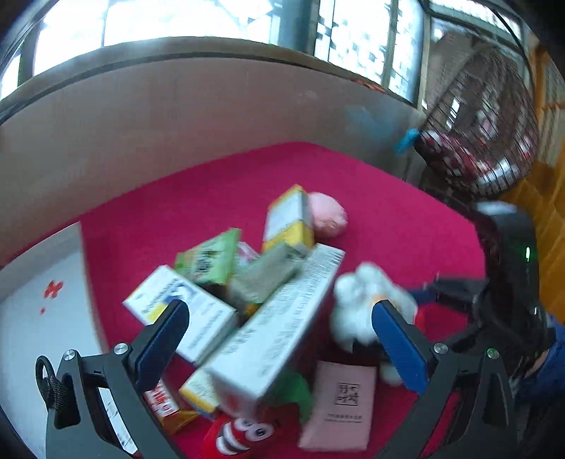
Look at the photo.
more distant: the pink packet at (x=338, y=404) or the spot at (x=413, y=254): The spot at (x=413, y=254).
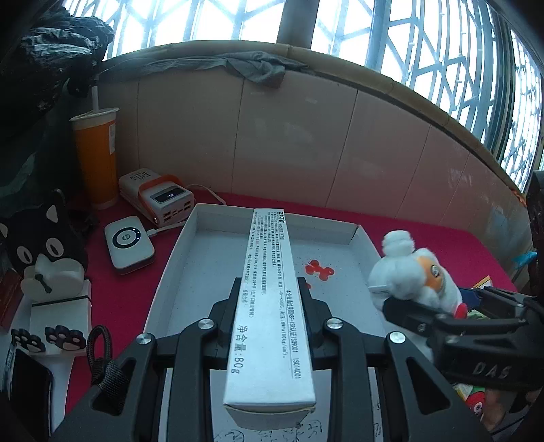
more distant: the power bank at (x=159, y=197) or the shallow white tray at (x=177, y=258): The power bank.
